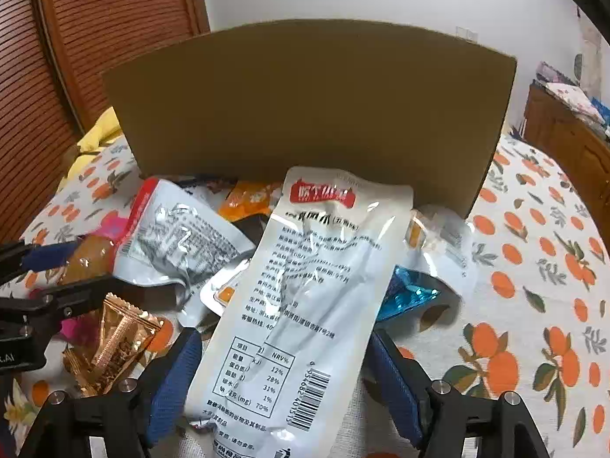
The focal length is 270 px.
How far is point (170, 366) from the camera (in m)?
0.09
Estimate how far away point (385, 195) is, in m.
0.14
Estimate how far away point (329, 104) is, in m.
0.14
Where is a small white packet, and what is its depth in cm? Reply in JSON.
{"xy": [274, 380], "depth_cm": 10.1}
